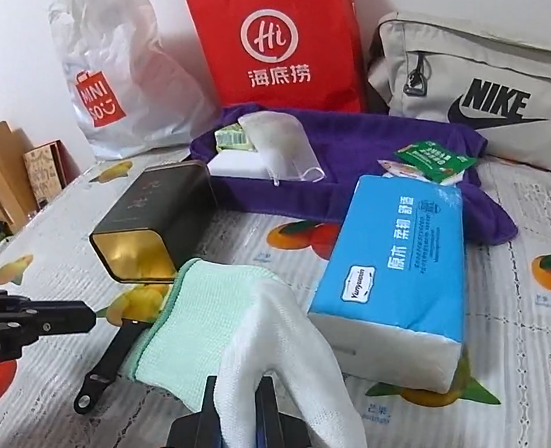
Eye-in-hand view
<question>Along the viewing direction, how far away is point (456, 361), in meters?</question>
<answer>Point (456, 361) lies at roughly 0.167 meters from the camera.</answer>
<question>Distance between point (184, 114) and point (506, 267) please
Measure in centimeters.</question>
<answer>Straight-line distance, point (184, 114) to point (506, 267): 50.2 centimeters.</answer>
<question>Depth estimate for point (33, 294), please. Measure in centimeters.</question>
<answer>The depth of point (33, 294) is 33.7 centimeters.</answer>
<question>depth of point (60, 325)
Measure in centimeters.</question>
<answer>Along the camera's viewing axis, point (60, 325) is 19.2 centimeters out.</answer>
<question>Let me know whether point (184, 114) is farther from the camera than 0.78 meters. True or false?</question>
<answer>False.</answer>
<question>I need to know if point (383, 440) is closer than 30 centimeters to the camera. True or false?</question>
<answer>True.</answer>
